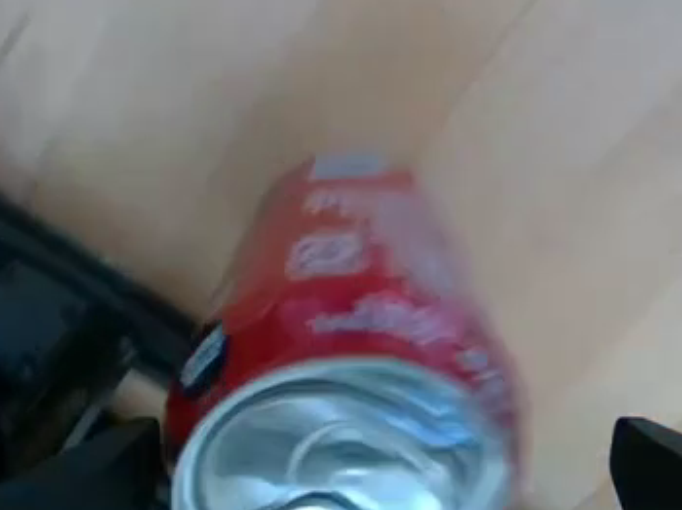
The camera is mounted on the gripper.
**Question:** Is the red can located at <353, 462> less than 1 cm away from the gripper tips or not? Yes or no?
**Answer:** no

